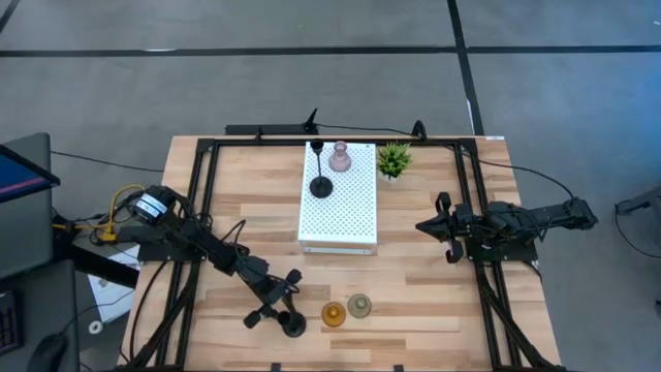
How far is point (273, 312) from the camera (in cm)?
81.0
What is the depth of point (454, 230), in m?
0.85
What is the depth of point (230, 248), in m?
0.84
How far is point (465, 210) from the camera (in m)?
0.81
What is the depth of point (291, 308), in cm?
83.1
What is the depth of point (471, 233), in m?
0.85
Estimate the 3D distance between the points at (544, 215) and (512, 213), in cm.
15.5
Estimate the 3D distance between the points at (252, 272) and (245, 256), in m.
0.04
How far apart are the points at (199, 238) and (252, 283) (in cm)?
18.1
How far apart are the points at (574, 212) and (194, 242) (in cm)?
96.6
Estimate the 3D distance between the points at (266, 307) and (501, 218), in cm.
60.7
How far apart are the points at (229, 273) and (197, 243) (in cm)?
11.7
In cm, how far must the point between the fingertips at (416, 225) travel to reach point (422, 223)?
1.7
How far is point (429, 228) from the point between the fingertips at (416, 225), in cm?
3.3
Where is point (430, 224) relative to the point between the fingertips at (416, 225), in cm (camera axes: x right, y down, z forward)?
3.3, -0.4, -1.1
